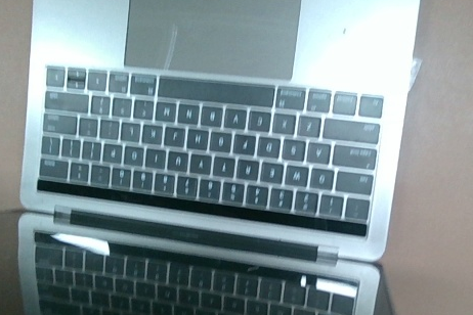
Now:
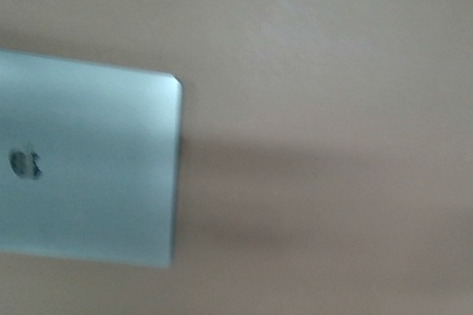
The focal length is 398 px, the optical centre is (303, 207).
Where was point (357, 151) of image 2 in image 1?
out of view
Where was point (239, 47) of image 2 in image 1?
out of view
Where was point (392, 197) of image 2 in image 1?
out of view
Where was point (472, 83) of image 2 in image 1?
out of view
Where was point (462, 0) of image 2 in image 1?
out of view
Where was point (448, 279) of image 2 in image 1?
out of view
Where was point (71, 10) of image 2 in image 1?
out of view
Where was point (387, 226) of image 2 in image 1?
out of view
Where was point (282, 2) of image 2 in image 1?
out of view
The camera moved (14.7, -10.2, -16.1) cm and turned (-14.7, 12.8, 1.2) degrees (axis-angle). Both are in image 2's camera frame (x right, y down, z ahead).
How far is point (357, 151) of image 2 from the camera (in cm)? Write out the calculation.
Match in image 1: out of view, so can't triangulate
Depth by eye ≈ 44.0 cm
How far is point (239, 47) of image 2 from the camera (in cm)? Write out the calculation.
Match in image 1: out of view, so can't triangulate
Depth by eye ≈ 39.8 cm
